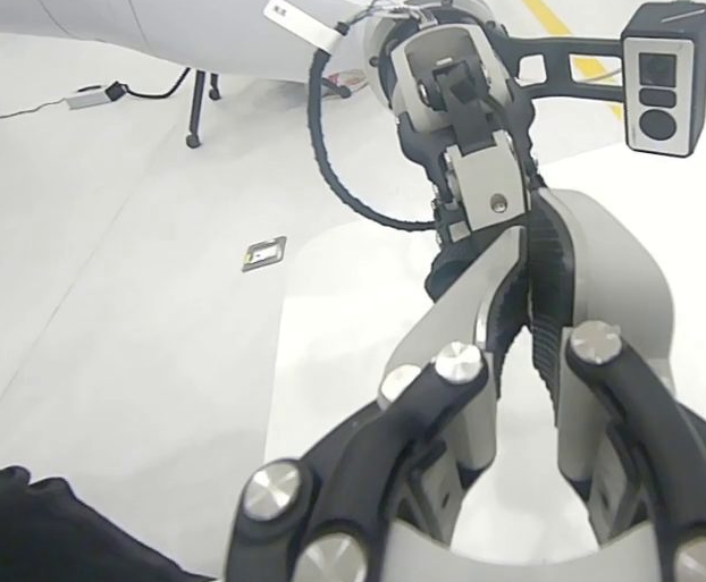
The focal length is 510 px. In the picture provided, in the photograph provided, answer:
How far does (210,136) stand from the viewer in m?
2.57

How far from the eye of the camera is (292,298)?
49.3 cm

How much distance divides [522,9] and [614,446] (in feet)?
9.57

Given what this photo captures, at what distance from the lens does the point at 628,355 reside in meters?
0.08

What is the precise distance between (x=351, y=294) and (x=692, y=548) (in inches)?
16.31

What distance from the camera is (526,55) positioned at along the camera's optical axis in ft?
0.75

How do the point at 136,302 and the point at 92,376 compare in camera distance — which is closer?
the point at 92,376

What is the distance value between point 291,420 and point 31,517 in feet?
1.49

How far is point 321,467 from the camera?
8.6 cm

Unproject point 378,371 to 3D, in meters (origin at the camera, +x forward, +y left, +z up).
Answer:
(0.399, -0.024, -0.058)

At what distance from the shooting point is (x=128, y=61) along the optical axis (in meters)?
3.69

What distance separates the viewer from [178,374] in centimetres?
155.0

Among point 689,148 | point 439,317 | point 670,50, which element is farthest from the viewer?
point 689,148

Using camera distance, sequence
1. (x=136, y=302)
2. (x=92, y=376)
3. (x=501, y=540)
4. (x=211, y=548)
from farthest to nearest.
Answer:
(x=136, y=302) > (x=92, y=376) > (x=211, y=548) > (x=501, y=540)

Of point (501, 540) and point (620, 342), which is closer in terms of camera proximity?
point (620, 342)

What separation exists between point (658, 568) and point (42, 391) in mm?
1834

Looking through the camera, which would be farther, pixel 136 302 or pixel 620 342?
pixel 136 302

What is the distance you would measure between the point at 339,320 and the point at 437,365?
0.36 meters

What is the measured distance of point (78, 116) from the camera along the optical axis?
324.5 cm

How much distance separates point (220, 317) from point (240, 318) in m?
0.06

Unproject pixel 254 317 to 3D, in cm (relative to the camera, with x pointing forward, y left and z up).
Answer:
(160.0, 23.9, -6.0)

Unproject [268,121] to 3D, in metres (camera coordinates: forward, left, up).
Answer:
(2.494, 0.357, 0.787)

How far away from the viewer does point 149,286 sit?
1893mm
